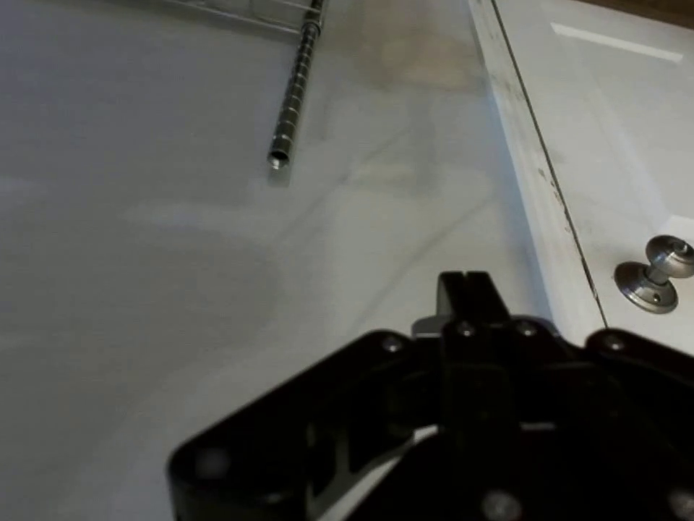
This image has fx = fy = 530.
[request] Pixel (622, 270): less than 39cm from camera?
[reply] no
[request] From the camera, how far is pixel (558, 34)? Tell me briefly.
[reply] Maybe 91.2cm.
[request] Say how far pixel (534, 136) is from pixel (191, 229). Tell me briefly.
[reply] My estimate is 45.9cm.
